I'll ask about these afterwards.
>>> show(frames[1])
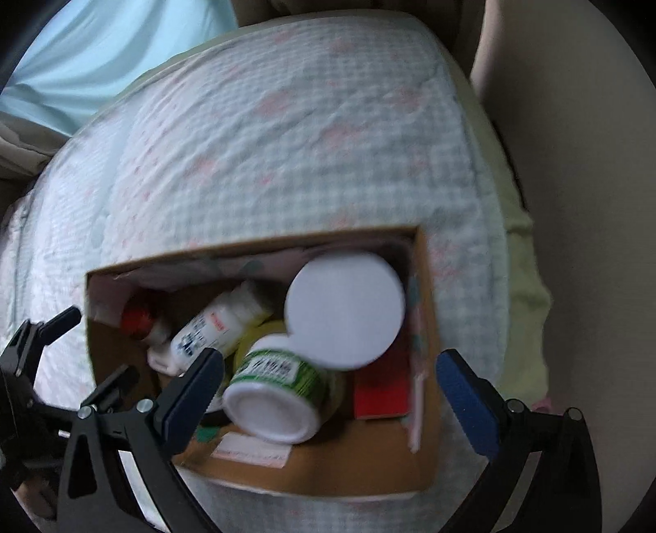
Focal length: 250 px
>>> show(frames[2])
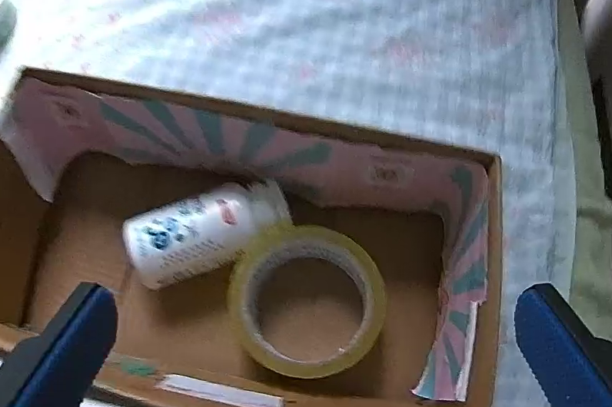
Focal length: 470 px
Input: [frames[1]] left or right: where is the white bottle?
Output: left
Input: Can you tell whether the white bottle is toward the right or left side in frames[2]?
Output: left
